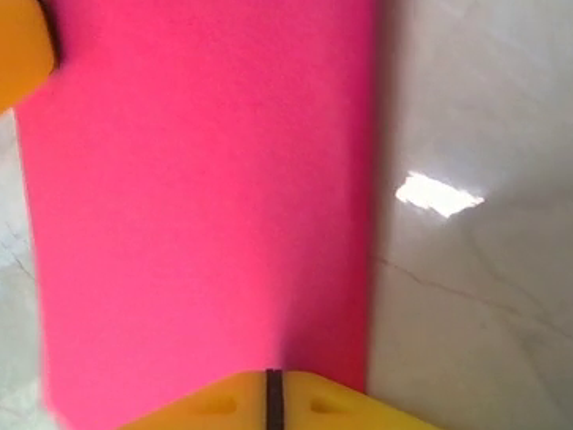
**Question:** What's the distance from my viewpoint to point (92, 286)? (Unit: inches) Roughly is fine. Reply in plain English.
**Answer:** Depth: 5 inches.

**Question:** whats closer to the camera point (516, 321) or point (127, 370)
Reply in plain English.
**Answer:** Point (516, 321), it seems.

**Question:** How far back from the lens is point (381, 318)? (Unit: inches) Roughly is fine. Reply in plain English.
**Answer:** The depth is 3 inches.

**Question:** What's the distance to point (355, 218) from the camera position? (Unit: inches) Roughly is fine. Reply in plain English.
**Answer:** 3 inches, roughly.

